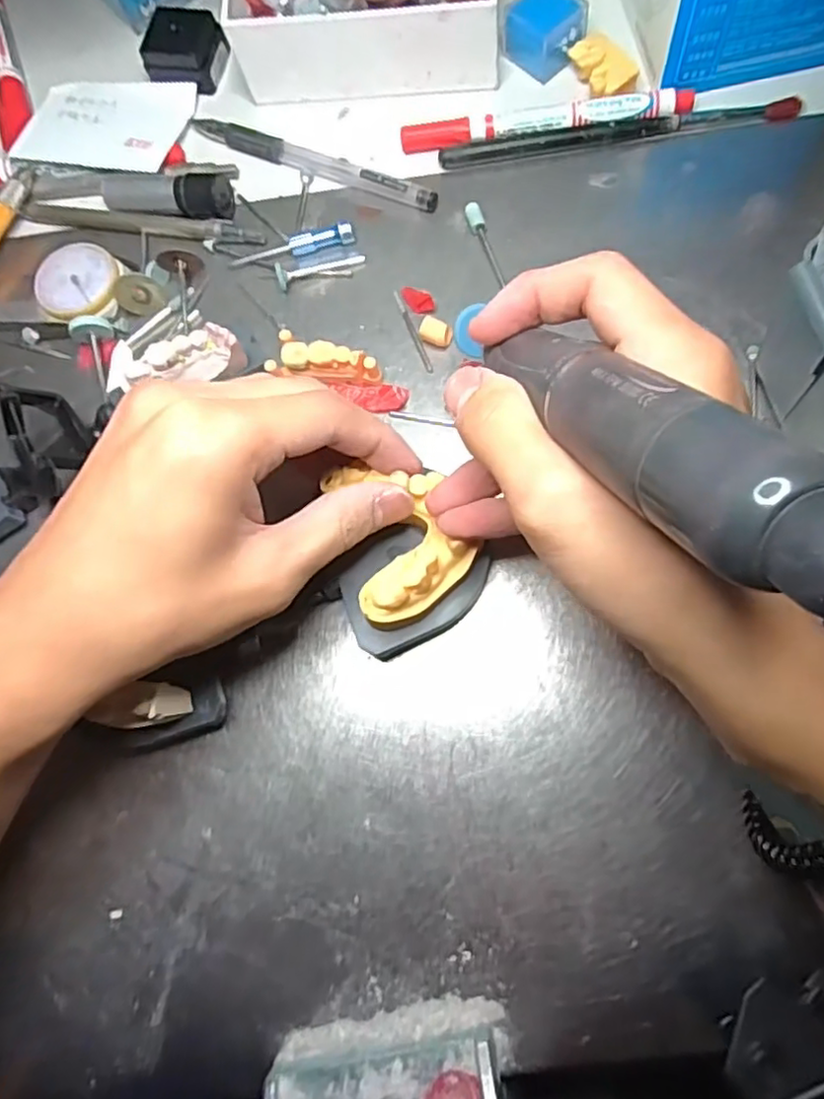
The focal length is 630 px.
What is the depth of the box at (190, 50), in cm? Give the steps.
Edge pixels: (138, 49), (230, 49)
True size across the view ~ 4.7 cm
Apparent size = 230 - 138 = 92 px
Depth = focal length * true size / apparent size = 630 * 4.7 / 92 = 32.2 cm
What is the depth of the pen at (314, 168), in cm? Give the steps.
Edge pixels: (191, 123), (438, 204)
True size across the view ~ 12.5 cm
Apparent size = sqrt((438 - 191)**2 + (204 - 123)**2) = 260 px
Depth = focal length * true size / apparent size = 630 * 12.5 / 260 = 30.3 cm
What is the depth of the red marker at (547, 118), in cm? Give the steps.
Edge pixels: (400, 141), (696, 96)
True size across the view ~ 14.0 cm
Apparent size = sqrt((696 - 400)**2 + (141 - 96)**2) = 299 px
Depth = focal length * true size / apparent size = 630 * 14.0 / 299 = 29.5 cm
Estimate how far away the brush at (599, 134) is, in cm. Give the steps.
Edge pixels: (439, 158), (801, 104)
True size across the view ~ 17.1 cm
Apparent size = sqrt((801 - 439)**2 + (158 - 104)**2) = 366 px
Depth = focal length * true size / apparent size = 630 * 17.1 / 366 = 29.4 cm
